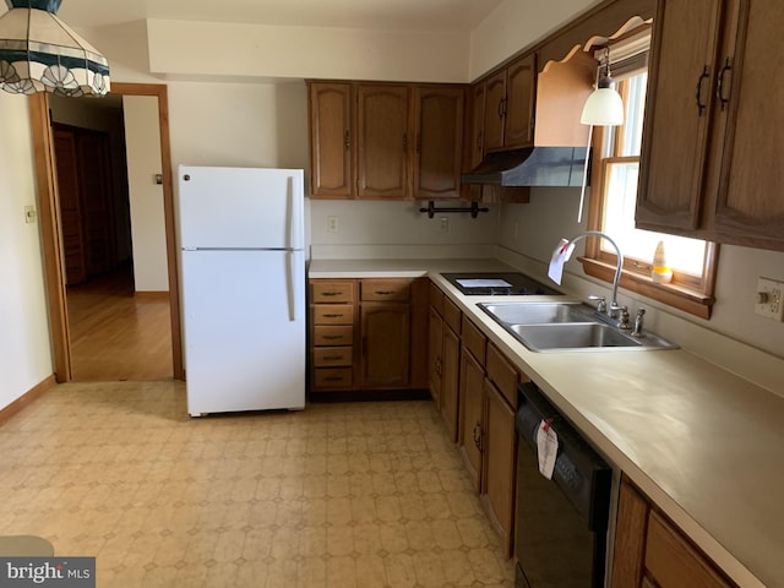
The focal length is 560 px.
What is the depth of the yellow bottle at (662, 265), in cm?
208.4
